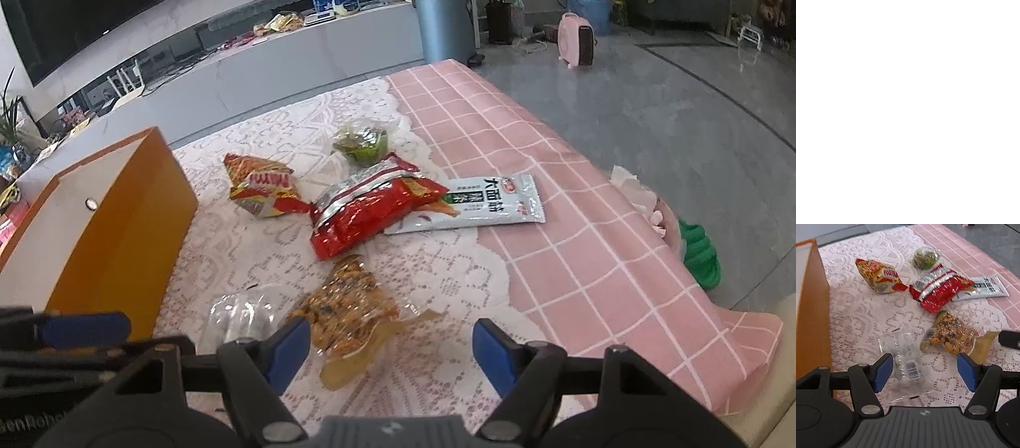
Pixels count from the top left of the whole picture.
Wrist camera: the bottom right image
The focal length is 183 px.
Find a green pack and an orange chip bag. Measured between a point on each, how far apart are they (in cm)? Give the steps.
Green pack: pixel (926, 259), depth ≈ 36.5 cm
Orange chip bag: pixel (879, 275), depth ≈ 29.2 cm
Offset in the image plane ≈ 9.2 cm
Depth offset = 36.5 - 29.2 = 7.3 cm
Straight-line distance = √(offset in the image plane² + depth offset²) = √(9.2² + 7.3²) = 11.7 cm
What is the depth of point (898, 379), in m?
0.23
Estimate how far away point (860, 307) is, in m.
0.31
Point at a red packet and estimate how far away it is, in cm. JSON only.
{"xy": [940, 291], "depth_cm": 32.0}
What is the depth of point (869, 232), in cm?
137.0
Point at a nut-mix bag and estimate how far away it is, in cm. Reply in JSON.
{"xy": [955, 333], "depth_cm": 26.8}
